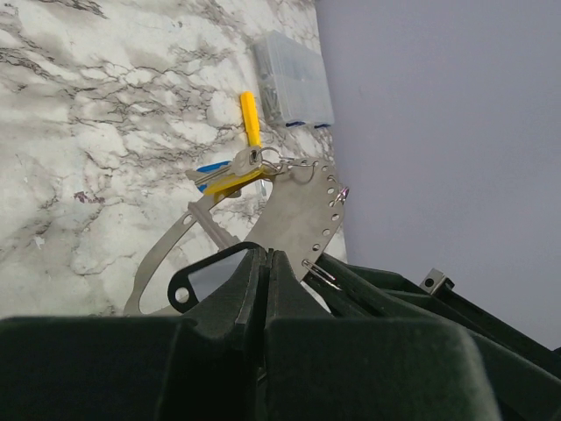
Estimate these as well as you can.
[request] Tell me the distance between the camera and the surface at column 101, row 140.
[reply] 0.292 metres
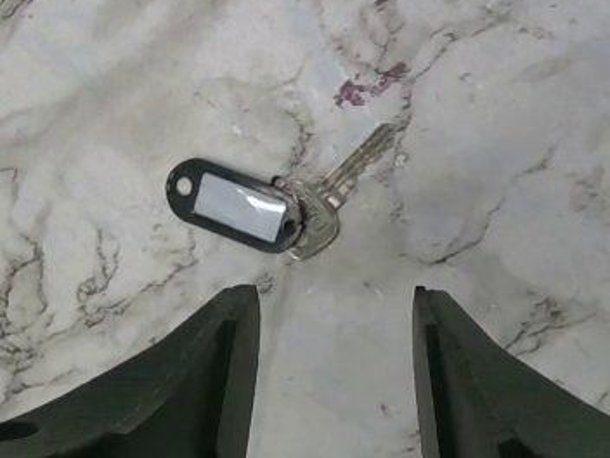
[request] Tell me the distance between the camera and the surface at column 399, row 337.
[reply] 0.227 metres
